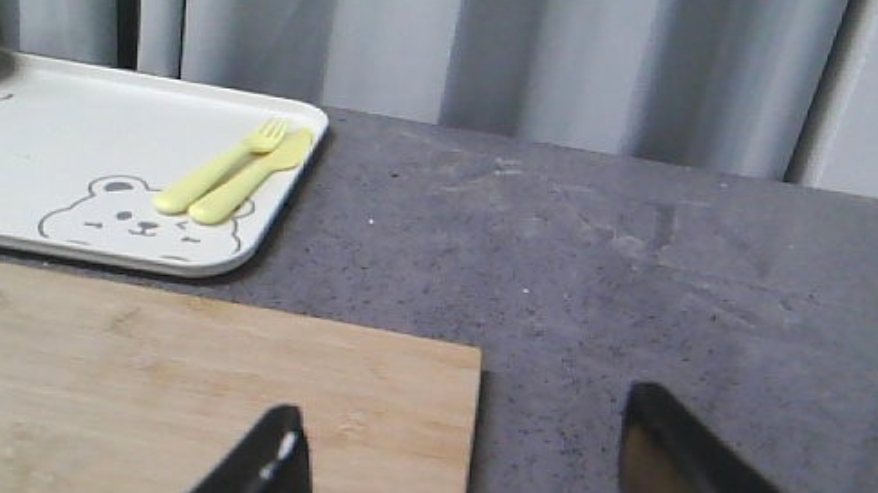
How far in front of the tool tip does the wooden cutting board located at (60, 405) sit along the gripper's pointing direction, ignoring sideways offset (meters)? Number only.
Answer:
0.223
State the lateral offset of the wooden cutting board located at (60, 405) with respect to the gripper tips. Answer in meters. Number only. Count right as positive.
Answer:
-0.169
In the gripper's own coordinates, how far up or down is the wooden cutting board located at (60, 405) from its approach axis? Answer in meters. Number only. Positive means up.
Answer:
-0.133
